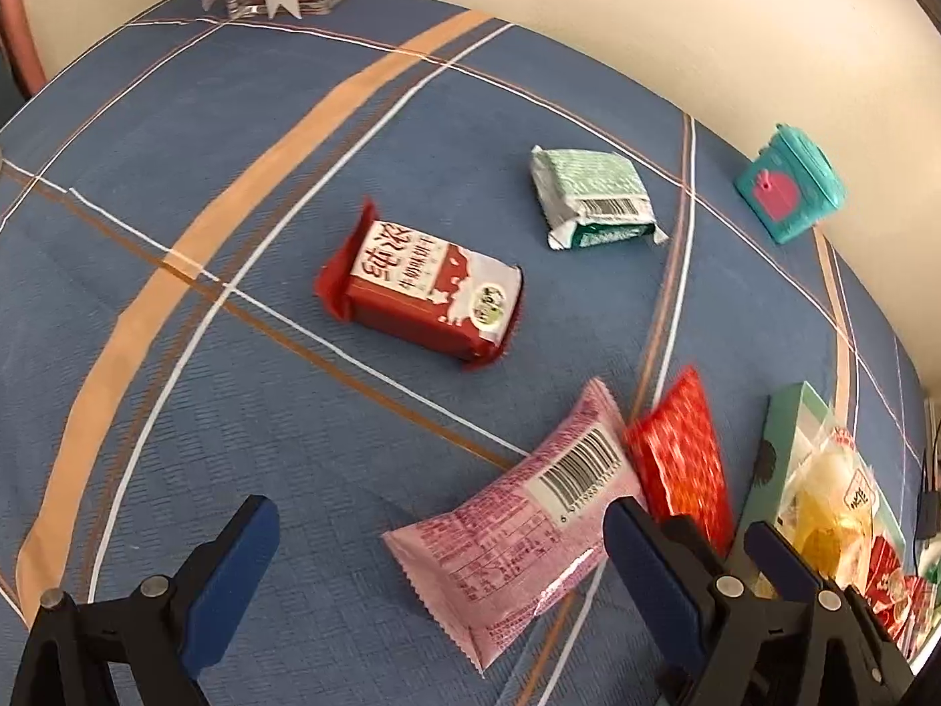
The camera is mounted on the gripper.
A ruler laid along the small red biscuit packet near (393,277) would read about 0.074 m.
The small red biscuit packet near (393,277) is roughly 0.043 m across.
Of the pale green packet near (594,199) and the small red biscuit packet near (393,277), the lower depth value goes to the small red biscuit packet.
